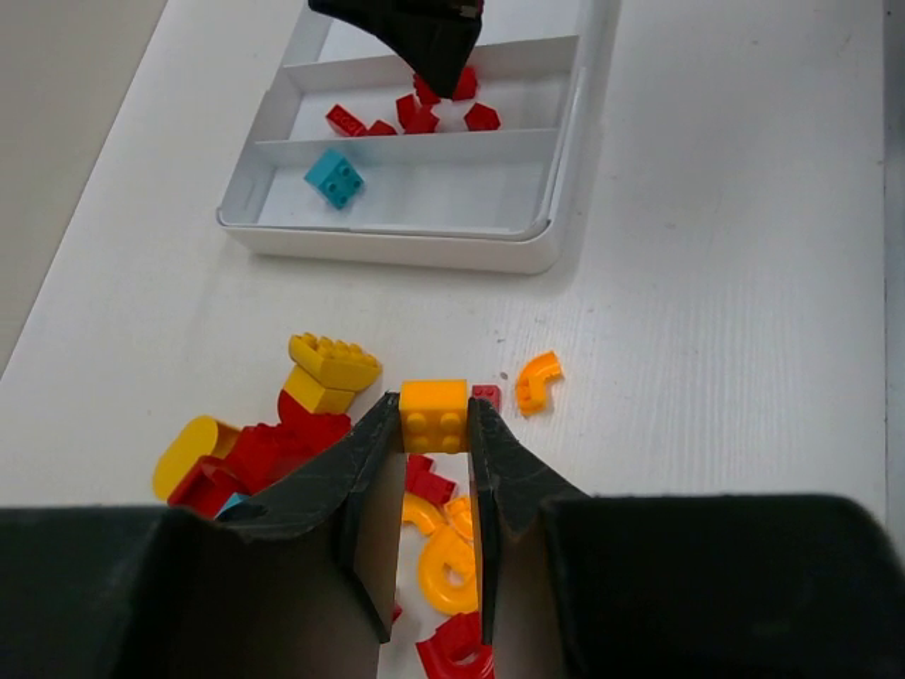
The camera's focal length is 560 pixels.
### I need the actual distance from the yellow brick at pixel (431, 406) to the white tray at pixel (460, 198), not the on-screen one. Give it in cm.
30.1

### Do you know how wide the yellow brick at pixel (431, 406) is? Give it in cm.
1.5

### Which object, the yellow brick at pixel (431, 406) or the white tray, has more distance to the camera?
white tray

